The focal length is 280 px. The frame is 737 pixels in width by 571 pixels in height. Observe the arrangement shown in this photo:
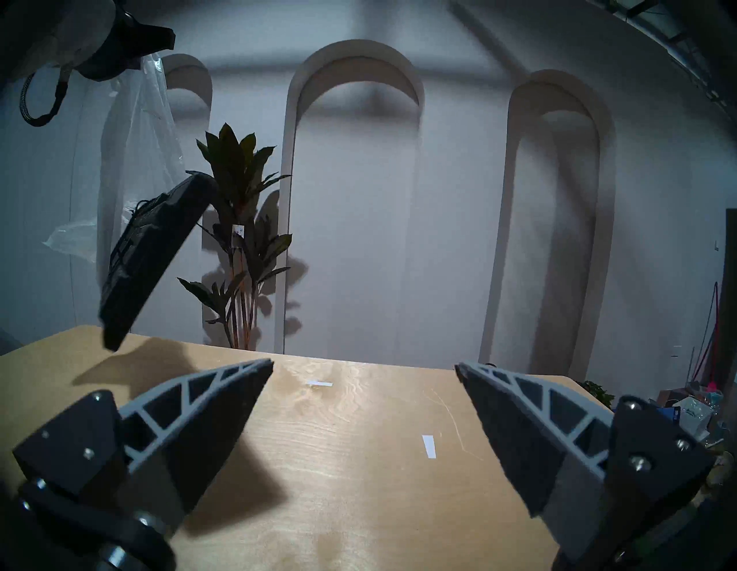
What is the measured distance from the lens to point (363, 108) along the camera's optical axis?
1688mm

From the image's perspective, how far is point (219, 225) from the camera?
154.0cm

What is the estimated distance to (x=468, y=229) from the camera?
1598 mm

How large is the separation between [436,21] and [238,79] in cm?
124.3

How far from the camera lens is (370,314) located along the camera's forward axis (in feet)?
6.182

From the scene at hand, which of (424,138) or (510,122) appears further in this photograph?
(510,122)

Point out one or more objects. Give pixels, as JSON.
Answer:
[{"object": "long transparent sheet", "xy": [136, 159]}]

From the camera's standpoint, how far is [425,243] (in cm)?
162.2

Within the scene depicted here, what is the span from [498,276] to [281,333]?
1506 millimetres

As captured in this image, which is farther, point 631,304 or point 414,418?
point 631,304

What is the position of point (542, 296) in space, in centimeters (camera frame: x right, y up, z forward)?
(121.7, -7.8, 182.4)

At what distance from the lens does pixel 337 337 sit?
192.2cm

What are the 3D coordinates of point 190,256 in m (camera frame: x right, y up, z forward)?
(-1.201, 0.198, 1.847)

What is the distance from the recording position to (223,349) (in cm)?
59.5

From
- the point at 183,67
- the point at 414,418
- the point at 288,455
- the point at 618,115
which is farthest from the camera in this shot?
the point at 183,67

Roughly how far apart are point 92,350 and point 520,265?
209.5 centimetres

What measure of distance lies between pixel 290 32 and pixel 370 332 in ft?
6.466

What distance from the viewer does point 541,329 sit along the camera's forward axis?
6.098ft
